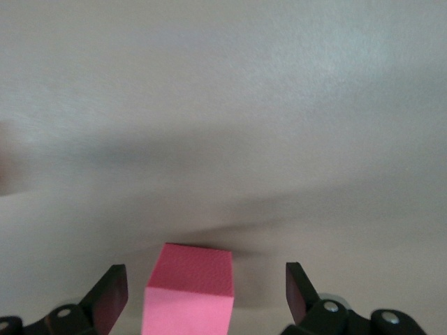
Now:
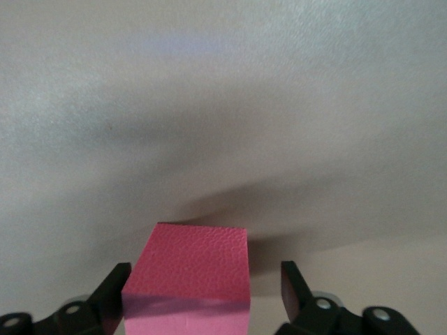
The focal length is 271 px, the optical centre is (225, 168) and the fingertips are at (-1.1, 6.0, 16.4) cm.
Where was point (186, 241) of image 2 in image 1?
[188, 257]
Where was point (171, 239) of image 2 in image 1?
[176, 255]
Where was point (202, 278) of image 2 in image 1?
[202, 281]
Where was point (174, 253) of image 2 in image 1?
[180, 264]
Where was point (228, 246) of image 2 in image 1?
[218, 261]
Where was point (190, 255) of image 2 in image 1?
[191, 266]
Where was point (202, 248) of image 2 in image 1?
[199, 262]
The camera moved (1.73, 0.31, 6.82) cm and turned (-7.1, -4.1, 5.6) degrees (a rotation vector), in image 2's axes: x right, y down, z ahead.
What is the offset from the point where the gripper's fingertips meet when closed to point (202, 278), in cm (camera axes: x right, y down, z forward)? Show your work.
Same point in image 1: (202, 281)
Lens distortion: small
With the camera's turn undone = (202, 281) rotated by (7.1, 4.1, -5.6) degrees = (231, 244)
Parallax in y = 244 − 278 = -34 px
Pixels from centre = 244 − 168 = 76 px
Depth = (focal length × move down − pixels from centre × move ahead) / parallax = (271 × 0.31 − 76 × 6.82) / (-34) = (84.01 − 518.32) / (-34) = -434.31 / (-34) = 12.8 cm
Right of the camera = (x − centre x) × depth / focal length = (202 − 225) × 12.8 / 271 = -1.1 cm
Down from the camera = (y − centre y) × depth / focal length = (278 − 168) × 12.8 / 271 = 5.2 cm
Offset = (right, down, depth) − fingertips = (-1.1, 5.2, 12.8) − (-1.1, 6.0, 16.4) = (0.0, -0.8, -3.6) cm
Would the fingertips close on that exact spot? maybe
